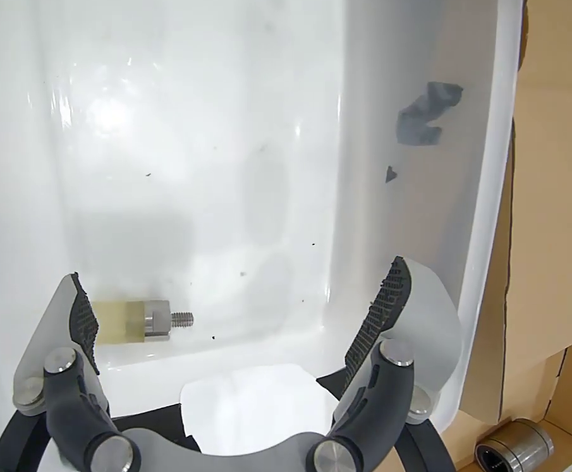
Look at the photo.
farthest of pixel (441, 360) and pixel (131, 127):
Pixel (131, 127)
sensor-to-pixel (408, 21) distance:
168 mm
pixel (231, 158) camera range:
185 mm
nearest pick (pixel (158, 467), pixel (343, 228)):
Pixel (158, 467)
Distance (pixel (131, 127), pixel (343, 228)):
148 mm
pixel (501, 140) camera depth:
136 mm
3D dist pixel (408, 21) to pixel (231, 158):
117 mm
